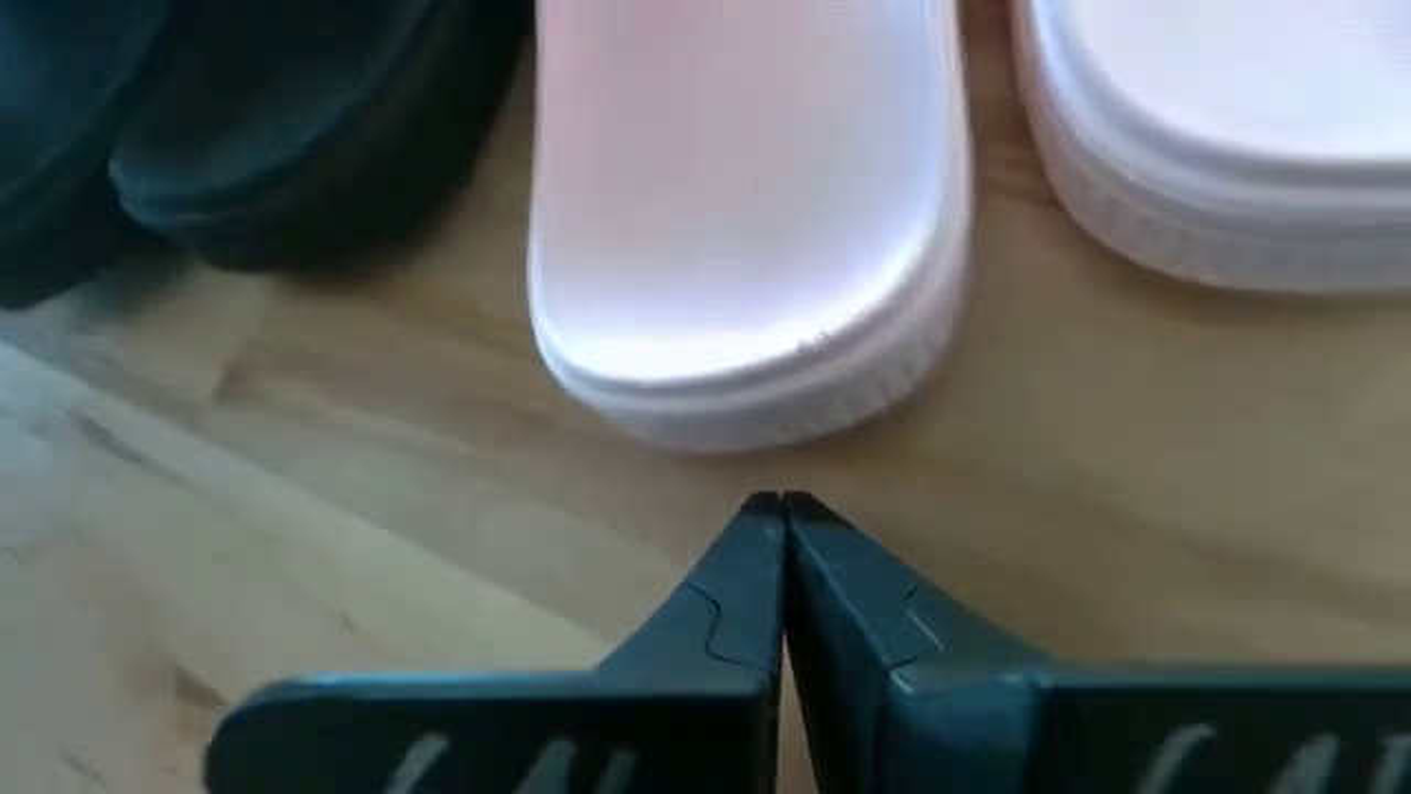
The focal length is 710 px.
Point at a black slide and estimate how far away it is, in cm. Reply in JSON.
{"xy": [300, 142], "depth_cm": 15.3}
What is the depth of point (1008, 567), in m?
0.109
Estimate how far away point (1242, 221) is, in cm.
10.0
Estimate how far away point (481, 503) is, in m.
0.145
